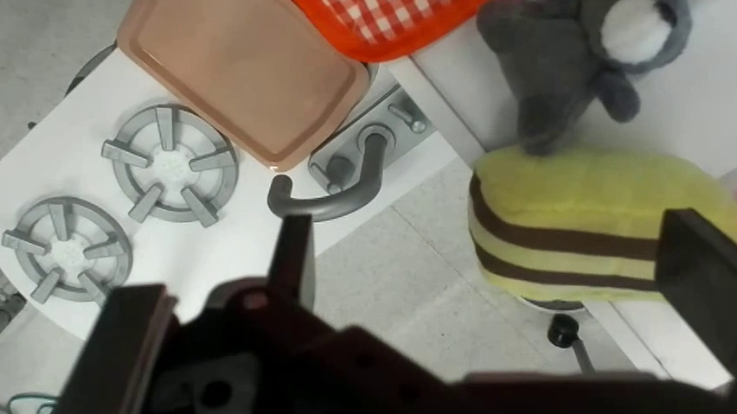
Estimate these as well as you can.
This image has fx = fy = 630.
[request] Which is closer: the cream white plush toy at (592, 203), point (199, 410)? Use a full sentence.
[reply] Looking at the cream white plush toy at (592, 203) and point (199, 410), what sits nearer the lens is point (199, 410).
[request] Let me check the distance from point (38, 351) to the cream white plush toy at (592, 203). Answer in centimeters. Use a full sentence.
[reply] Between point (38, 351) and the cream white plush toy at (592, 203), the distance is 147.1 centimetres.
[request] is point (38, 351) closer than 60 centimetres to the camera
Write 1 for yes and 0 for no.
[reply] 0
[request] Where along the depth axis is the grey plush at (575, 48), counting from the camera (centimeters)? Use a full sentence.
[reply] The grey plush at (575, 48) has a depth from the camera of 18.7 centimetres.
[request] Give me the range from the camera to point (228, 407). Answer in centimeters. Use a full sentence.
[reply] The distance between the lens and point (228, 407) is 11.9 centimetres.
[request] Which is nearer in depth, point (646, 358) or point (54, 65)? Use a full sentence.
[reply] Of point (646, 358) and point (54, 65), the camera is closer to point (646, 358).
